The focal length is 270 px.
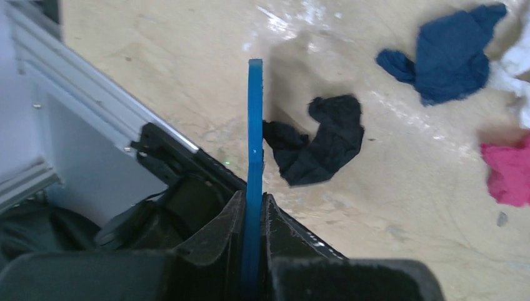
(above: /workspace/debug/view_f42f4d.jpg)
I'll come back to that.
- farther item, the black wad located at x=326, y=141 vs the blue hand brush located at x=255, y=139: black wad
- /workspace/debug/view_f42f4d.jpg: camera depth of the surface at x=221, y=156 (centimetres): 29
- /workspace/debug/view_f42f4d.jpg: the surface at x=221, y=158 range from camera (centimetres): 29
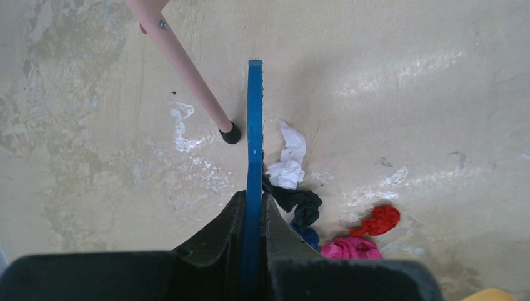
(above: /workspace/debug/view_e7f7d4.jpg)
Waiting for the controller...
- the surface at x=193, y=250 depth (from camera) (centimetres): 7
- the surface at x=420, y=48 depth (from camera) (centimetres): 25
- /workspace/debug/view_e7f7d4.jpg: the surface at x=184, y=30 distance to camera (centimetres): 28
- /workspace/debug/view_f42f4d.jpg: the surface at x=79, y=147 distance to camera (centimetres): 40
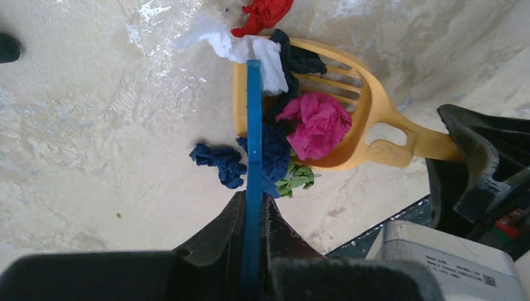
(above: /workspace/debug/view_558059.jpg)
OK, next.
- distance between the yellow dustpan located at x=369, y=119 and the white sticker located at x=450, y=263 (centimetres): 12
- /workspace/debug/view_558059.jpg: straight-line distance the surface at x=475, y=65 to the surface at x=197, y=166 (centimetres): 26
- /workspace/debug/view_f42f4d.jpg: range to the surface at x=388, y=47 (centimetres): 17
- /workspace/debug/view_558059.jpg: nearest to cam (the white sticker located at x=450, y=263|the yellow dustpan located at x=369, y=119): white sticker
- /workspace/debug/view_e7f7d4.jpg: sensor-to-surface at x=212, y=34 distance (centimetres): 28
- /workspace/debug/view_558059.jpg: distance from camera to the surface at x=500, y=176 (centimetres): 12
